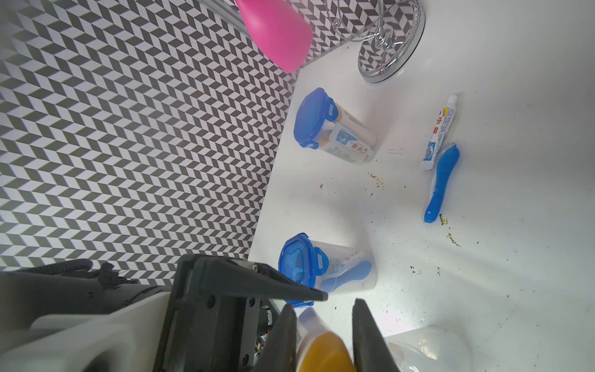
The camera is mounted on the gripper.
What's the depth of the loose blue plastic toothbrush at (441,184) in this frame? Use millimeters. 284 mm
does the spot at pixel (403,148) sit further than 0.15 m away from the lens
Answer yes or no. yes
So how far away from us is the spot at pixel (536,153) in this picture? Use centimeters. 22.3 cm
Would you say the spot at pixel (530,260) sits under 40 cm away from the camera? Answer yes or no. yes
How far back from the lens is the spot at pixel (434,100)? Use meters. 0.326 m
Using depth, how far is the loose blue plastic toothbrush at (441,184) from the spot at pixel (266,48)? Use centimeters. 33.5 cm
